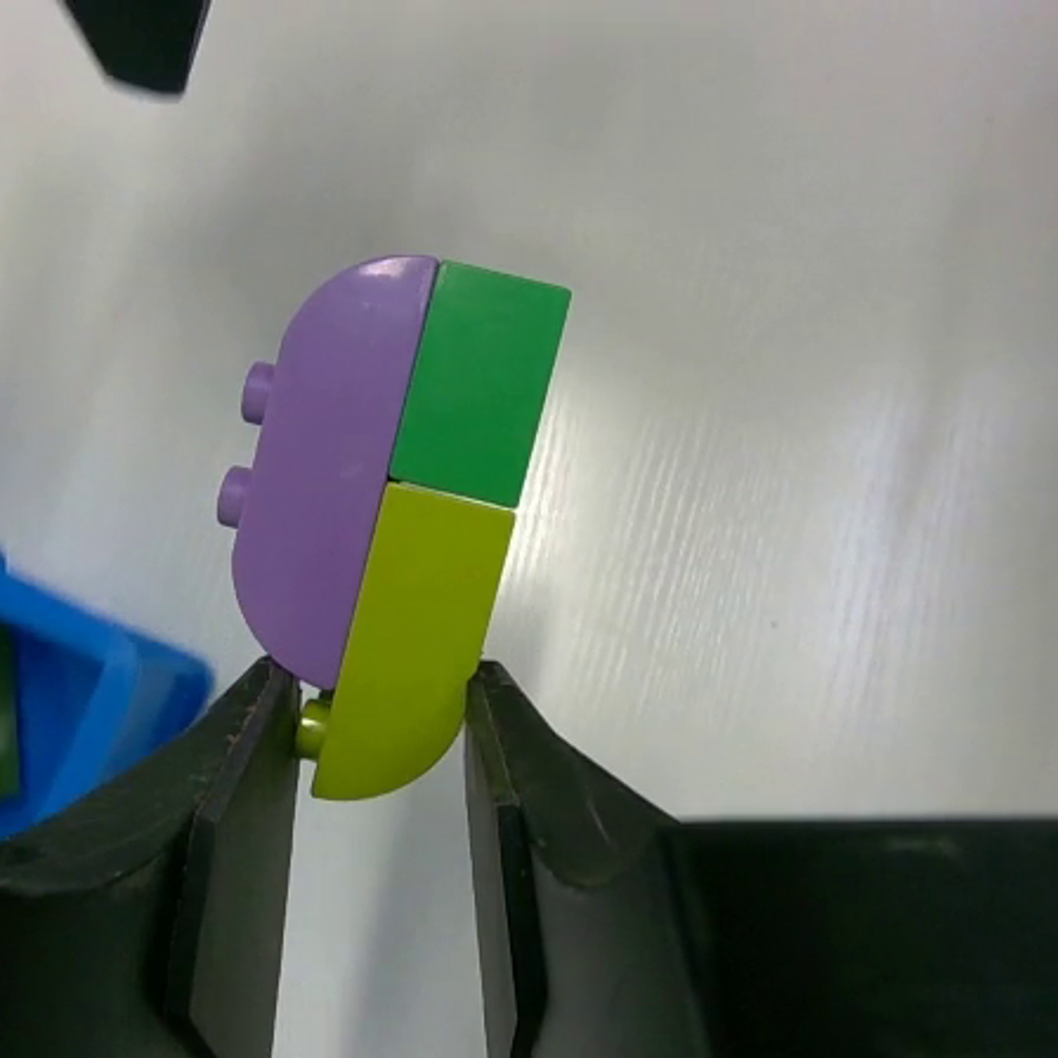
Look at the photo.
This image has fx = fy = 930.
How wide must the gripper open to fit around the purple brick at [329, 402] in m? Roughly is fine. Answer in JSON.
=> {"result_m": 0.02}
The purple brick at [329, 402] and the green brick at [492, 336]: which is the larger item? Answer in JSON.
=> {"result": "purple brick"}
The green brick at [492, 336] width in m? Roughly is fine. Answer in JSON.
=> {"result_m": 0.02}
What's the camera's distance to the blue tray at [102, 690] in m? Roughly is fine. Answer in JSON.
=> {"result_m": 0.24}
